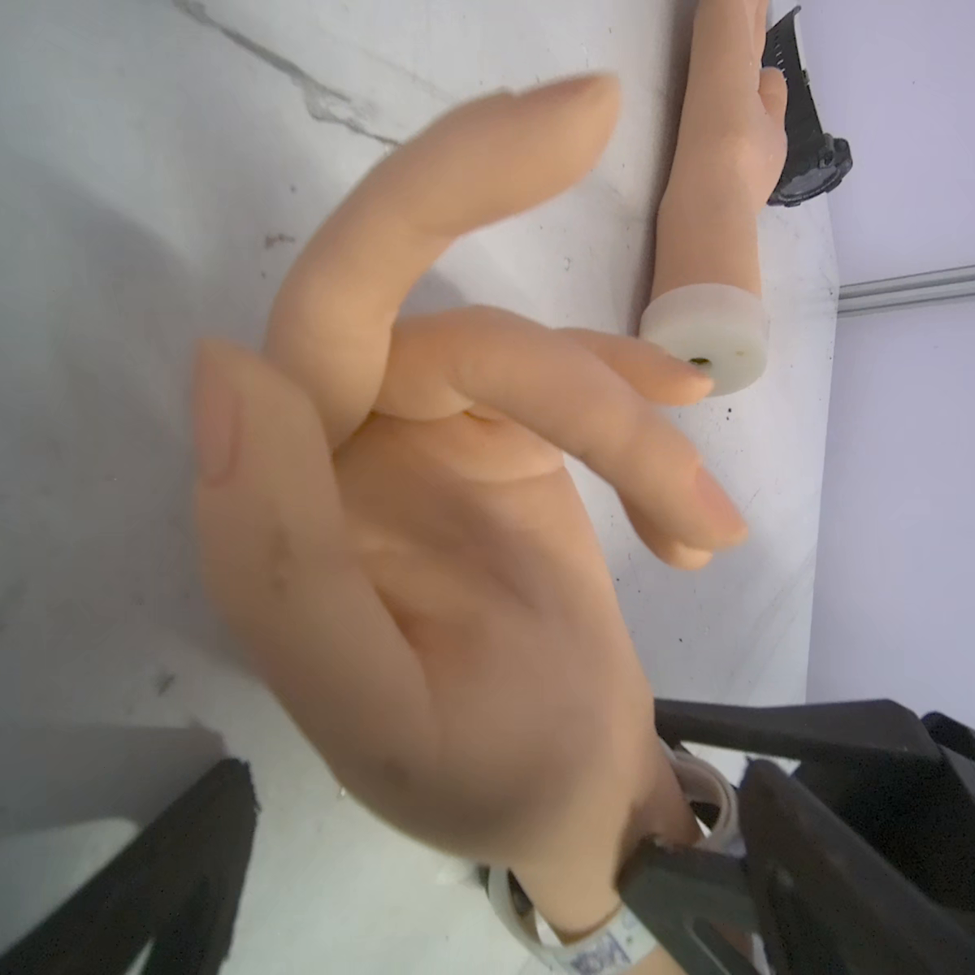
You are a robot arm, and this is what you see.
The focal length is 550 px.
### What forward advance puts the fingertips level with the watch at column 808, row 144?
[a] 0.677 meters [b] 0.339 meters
[b]

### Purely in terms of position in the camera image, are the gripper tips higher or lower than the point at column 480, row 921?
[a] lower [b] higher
[b]

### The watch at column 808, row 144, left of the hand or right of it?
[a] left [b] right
[b]

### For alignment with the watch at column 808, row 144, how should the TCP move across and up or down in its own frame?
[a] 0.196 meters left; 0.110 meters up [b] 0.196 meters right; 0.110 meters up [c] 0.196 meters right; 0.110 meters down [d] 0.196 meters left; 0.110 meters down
[b]

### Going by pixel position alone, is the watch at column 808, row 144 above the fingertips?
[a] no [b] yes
[b]

